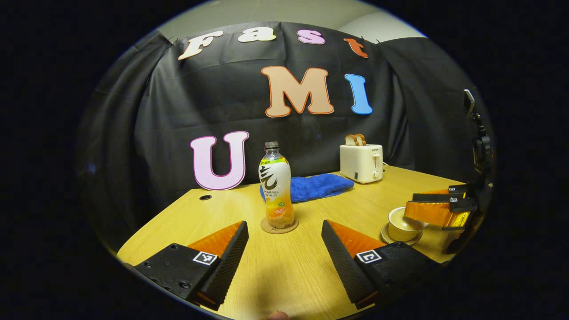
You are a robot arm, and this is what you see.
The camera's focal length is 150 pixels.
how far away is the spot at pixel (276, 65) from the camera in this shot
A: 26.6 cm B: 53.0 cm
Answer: B
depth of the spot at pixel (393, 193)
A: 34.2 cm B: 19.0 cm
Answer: A
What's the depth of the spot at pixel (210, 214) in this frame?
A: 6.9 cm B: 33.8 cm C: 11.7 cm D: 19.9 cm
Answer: B
